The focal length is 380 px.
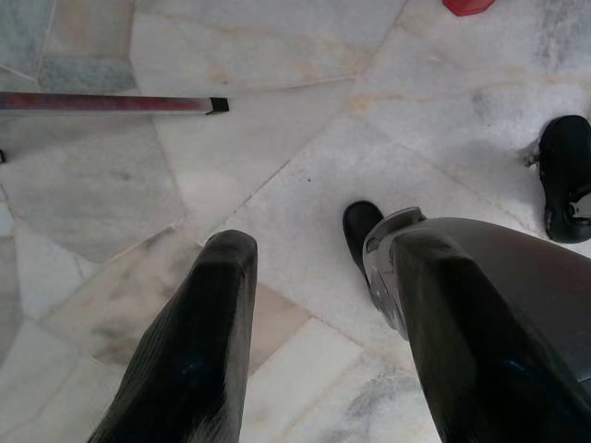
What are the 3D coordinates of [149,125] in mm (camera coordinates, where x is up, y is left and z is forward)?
(163, 249, 621)

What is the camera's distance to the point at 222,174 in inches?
24.62

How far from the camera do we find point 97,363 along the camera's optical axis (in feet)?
2.312

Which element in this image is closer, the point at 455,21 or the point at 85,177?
the point at 455,21

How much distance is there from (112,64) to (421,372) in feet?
2.259

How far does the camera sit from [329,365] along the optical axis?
0.662m

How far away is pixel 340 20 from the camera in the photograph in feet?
1.893

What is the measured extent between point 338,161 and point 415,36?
0.224 metres

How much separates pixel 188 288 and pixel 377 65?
1.953 feet

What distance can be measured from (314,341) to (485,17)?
23.09 inches

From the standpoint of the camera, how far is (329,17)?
57.7cm

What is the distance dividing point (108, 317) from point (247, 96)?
47.1 cm

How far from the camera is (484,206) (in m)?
0.609

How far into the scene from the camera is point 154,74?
60.8 centimetres

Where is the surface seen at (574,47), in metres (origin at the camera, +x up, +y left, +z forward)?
(0.267, -0.418, 0.566)

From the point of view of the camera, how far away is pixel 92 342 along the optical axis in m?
0.698

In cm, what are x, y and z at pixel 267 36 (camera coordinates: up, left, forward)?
(29.4, 5.0, 58.7)

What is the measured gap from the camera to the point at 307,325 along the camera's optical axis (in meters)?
0.653

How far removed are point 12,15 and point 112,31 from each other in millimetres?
169

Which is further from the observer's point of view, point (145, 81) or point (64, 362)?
point (64, 362)
